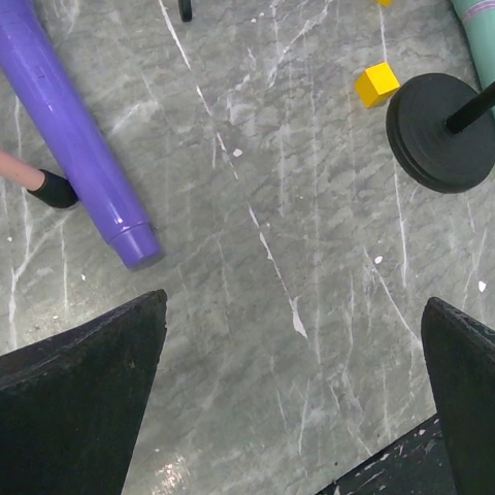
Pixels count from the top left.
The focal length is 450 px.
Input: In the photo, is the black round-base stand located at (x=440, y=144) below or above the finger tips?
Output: Above.
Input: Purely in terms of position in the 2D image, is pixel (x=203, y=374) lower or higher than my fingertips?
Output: Lower.
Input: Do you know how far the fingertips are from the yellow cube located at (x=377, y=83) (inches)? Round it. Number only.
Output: 11
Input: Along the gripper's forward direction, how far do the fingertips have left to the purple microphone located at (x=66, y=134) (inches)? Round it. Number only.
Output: 6
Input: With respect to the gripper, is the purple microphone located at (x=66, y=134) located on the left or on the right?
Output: left
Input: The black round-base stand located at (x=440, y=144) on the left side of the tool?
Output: No.
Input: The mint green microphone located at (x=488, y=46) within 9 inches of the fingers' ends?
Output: No.
